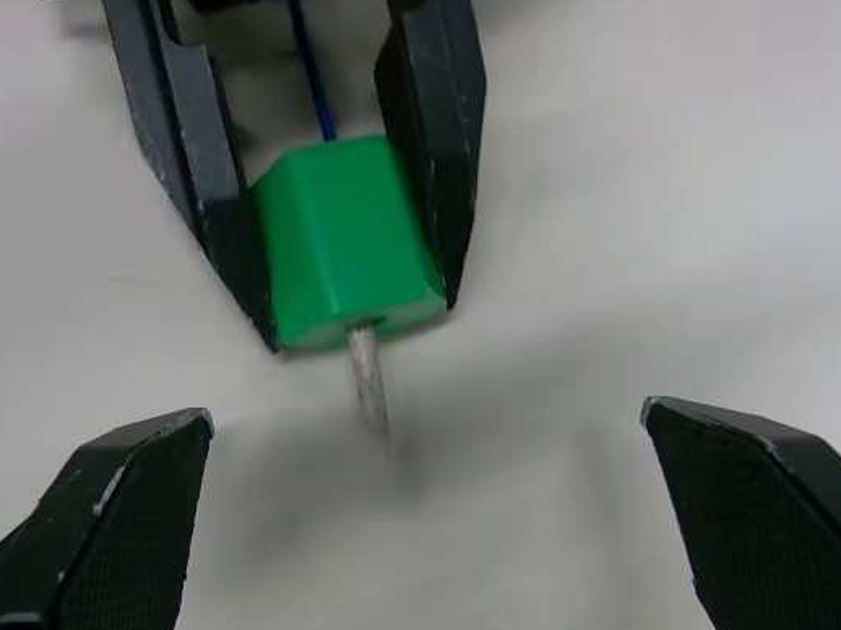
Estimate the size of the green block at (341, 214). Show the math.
True span ≈ 3.1 cm
Edge pixels: (327, 142), (363, 322)
Span in pixels = sqrt((363 - 327)^2 + (322 - 142)^2) = 184 px
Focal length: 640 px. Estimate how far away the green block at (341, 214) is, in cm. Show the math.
Distance = focal length * true span / span in pixels = 640 * 3.1 / 184 = 10.8 cm
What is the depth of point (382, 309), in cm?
10.7
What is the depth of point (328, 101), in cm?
13.5
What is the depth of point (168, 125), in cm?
10.3
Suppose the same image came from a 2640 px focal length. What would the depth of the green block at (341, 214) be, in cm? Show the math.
Distance = focal length * true span / span in pixels = 2640 * 3.1 / 184 = 44.5 cm
